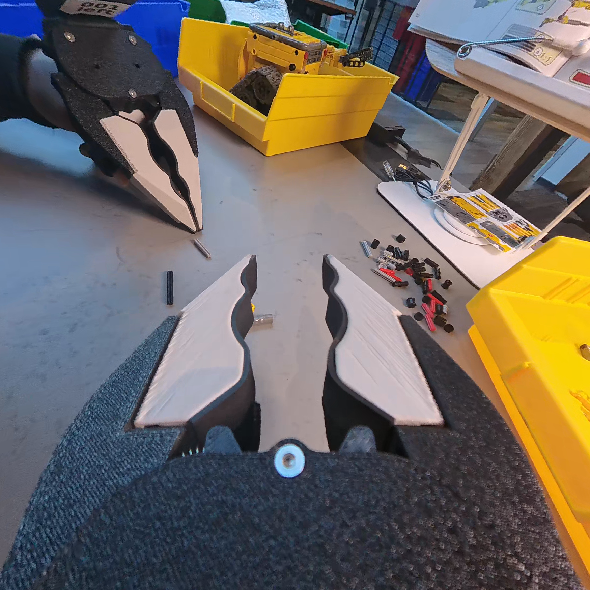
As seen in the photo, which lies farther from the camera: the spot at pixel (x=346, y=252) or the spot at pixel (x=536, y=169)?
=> The spot at pixel (x=536, y=169).
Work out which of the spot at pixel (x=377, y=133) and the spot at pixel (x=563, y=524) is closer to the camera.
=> The spot at pixel (x=563, y=524).
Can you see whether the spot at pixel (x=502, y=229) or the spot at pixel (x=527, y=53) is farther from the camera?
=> The spot at pixel (x=502, y=229).
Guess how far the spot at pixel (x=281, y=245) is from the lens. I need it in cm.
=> 26.9 cm.
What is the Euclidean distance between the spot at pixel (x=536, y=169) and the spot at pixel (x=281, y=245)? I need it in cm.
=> 419.5 cm.
